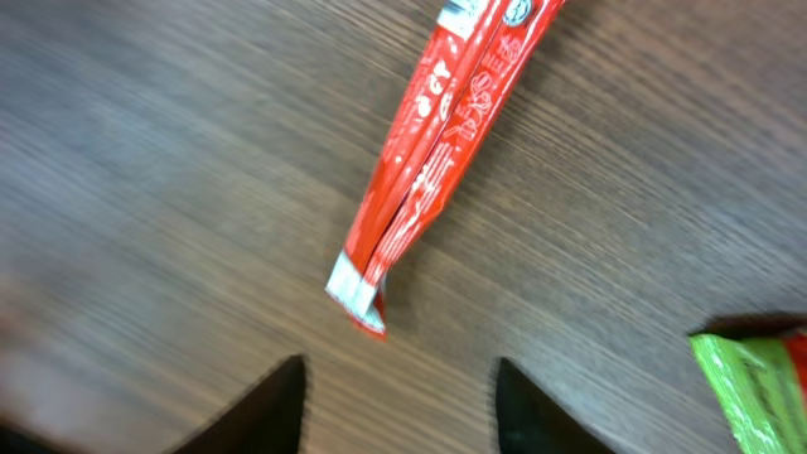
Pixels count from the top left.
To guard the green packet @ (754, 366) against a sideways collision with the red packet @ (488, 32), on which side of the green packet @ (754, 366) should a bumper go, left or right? left
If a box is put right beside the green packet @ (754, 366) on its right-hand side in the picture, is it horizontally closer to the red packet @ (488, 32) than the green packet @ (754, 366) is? no
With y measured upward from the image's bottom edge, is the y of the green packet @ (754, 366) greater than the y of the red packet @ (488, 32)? no
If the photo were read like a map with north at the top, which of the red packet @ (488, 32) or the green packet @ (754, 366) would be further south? the green packet
